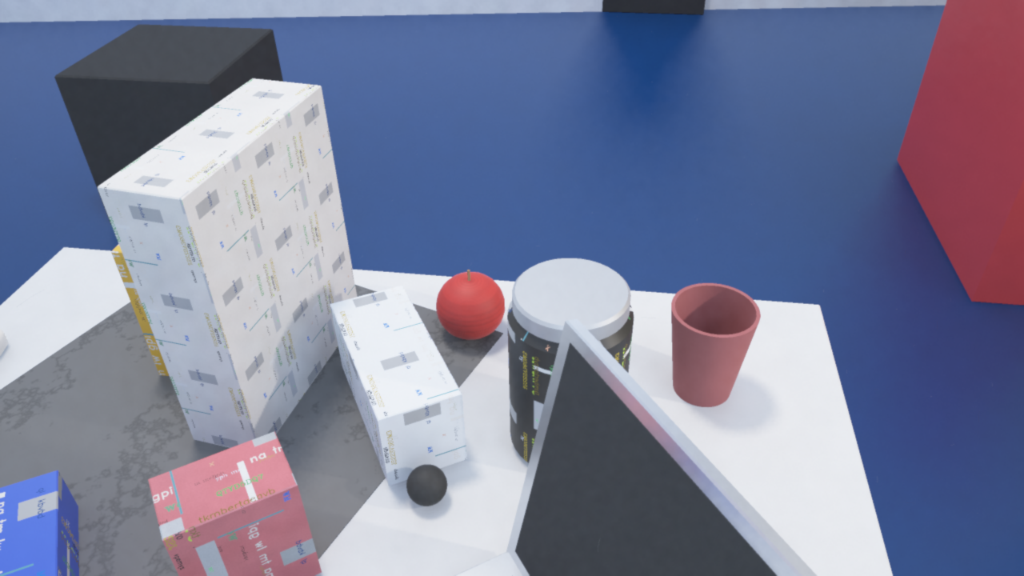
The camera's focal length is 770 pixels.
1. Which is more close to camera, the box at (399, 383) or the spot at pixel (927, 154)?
The box at (399, 383)
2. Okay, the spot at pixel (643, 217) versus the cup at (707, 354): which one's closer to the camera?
The cup at (707, 354)
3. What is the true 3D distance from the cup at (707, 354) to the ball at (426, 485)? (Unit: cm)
Approx. 22.9 cm
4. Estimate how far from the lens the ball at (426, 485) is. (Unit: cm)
Approx. 53.5 cm
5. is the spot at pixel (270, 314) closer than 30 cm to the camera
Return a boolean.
False
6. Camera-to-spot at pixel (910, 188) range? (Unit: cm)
Approx. 209.1 cm
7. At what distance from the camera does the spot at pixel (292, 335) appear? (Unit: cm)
Approx. 60.9 cm
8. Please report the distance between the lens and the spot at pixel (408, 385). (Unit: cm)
Approx. 55.0 cm
